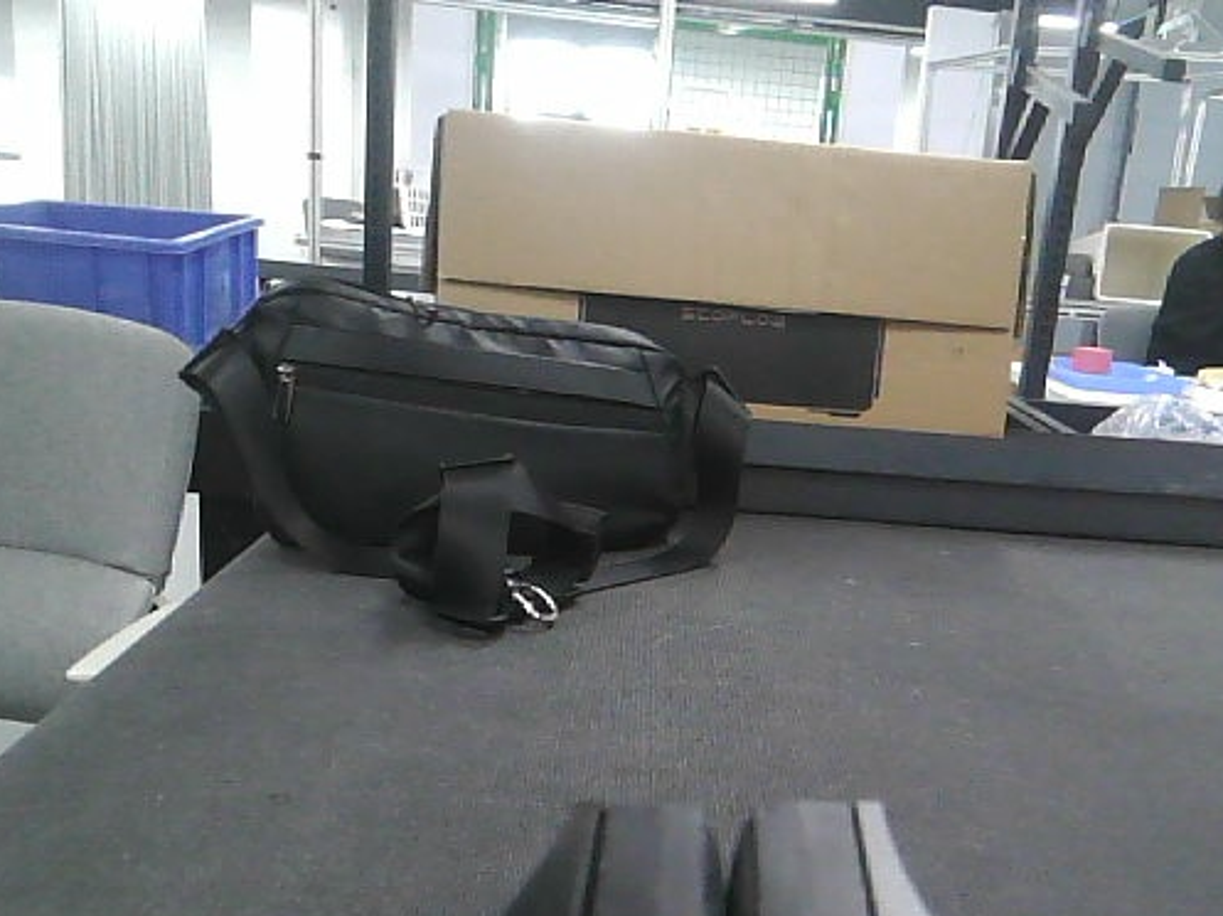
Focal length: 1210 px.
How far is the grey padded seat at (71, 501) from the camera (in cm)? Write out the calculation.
Actual size ≈ 33.4 cm
Edge pixels: (71, 309), (71, 668)
Size in the image = 668 - 309 = 359 px
Distance from the camera = focal length · actual size / size in the image = 1210 · 33.4 / 359 = 112.6 cm
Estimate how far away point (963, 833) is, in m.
0.49
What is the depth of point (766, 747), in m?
0.55
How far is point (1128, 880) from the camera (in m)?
0.46
